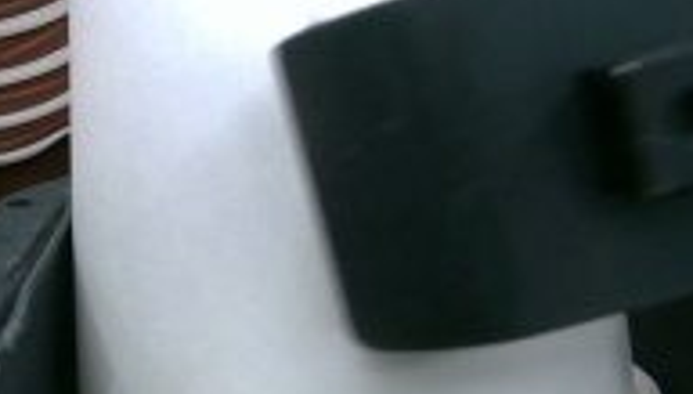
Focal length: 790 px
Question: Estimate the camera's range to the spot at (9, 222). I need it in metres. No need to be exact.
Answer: 0.08

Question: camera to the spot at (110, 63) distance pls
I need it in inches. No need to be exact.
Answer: 3

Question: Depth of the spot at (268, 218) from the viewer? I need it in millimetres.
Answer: 66

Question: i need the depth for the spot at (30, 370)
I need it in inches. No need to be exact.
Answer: 3

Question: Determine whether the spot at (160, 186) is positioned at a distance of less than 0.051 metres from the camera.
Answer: nope

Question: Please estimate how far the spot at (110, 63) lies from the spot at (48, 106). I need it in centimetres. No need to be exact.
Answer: 16

